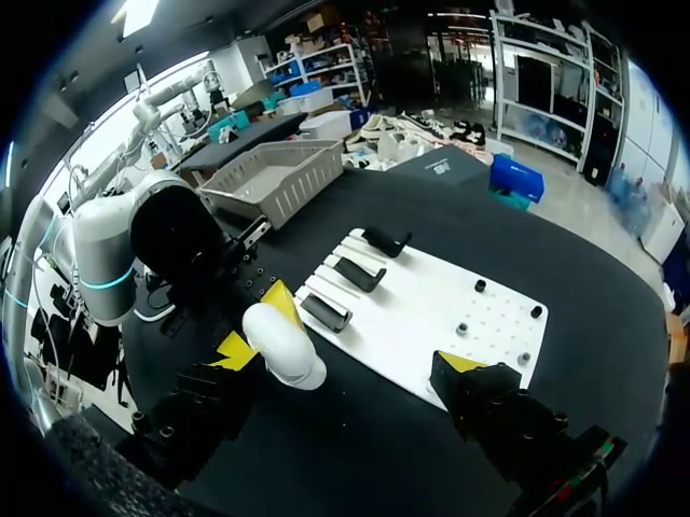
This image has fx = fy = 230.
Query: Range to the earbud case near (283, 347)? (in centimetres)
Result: About 10.9 centimetres.
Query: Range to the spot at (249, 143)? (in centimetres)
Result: About 102.6 centimetres.
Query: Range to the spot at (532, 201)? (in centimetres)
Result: About 90.5 centimetres.
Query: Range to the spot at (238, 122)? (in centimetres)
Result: About 148.7 centimetres.
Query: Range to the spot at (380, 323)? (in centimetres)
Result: About 24.3 centimetres.
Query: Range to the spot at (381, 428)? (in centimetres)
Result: About 18.2 centimetres.
